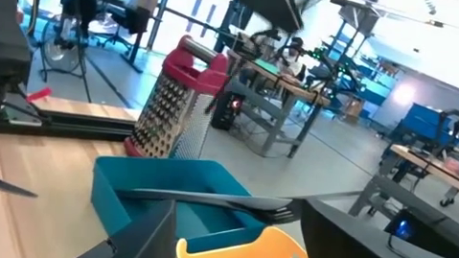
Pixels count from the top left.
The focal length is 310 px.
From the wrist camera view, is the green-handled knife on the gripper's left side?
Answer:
Yes.
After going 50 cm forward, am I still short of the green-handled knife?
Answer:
No.
